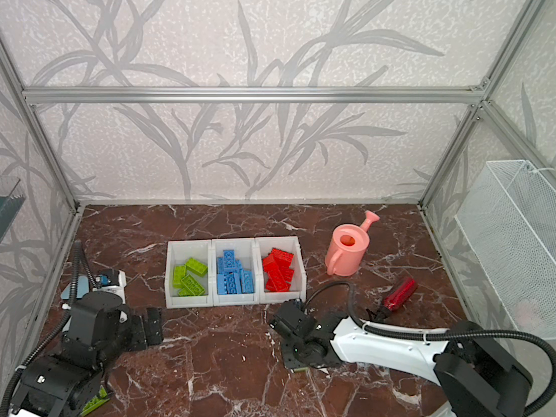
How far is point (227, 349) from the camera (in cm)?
91.4
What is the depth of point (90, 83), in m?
0.955
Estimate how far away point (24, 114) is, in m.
0.973
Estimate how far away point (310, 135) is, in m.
1.089
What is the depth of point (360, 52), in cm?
90.5
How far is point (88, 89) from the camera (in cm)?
95.7
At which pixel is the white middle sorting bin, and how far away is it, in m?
(242, 249), 1.063 m
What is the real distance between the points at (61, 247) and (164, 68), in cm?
64.2
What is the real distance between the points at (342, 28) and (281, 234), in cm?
57.3
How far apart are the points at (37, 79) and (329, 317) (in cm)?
90.6
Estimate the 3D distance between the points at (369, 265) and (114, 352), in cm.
77.0
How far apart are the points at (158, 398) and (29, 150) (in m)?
0.751
